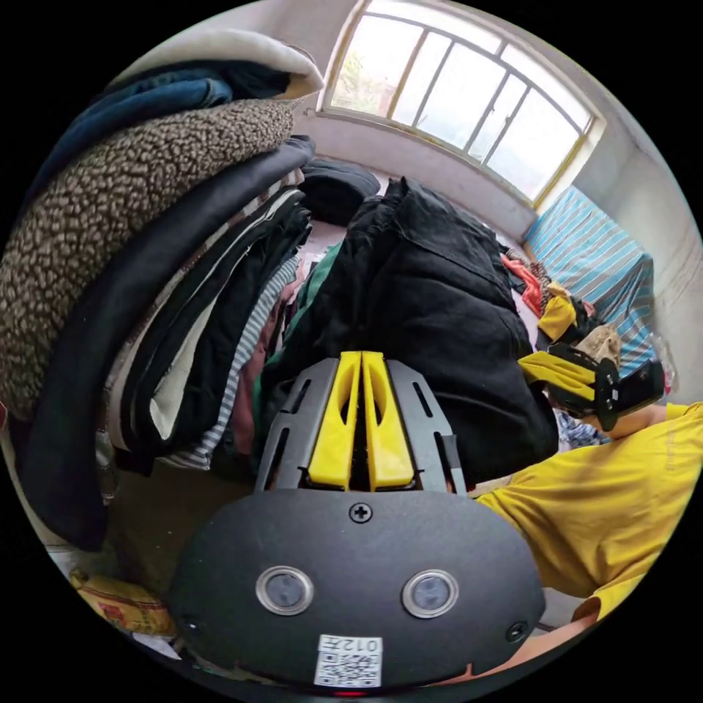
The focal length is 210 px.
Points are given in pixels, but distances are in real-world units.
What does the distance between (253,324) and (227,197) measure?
133 millimetres

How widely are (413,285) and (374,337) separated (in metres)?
0.068

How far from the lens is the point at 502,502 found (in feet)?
1.225

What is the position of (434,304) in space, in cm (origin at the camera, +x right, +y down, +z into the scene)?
(8.2, -5.5, 19.6)

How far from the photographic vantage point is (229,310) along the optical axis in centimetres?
16.8

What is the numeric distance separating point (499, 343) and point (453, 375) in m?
0.076

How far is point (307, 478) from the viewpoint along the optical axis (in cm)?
6.3

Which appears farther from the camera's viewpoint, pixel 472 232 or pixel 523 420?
pixel 472 232

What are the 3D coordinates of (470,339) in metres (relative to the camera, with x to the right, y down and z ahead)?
(0.117, -0.019, 0.188)

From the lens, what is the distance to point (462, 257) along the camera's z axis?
0.229 meters

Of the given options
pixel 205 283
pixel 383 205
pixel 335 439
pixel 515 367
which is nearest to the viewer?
pixel 335 439

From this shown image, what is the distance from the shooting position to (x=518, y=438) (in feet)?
0.510

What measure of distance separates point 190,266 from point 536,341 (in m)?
1.114

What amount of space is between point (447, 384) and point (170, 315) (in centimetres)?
22.6

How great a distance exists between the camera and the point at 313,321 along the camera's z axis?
211 mm

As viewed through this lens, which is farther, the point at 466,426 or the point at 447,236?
the point at 447,236

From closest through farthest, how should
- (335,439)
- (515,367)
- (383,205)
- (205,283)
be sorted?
(335,439) → (205,283) → (515,367) → (383,205)

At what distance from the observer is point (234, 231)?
0.148 metres

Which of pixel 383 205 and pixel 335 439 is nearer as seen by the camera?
pixel 335 439

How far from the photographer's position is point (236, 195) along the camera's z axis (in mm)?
130

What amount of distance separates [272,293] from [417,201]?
230mm

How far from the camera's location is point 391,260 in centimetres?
20.9

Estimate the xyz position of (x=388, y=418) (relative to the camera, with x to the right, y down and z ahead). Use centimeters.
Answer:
(1.4, 2.4, 8.1)
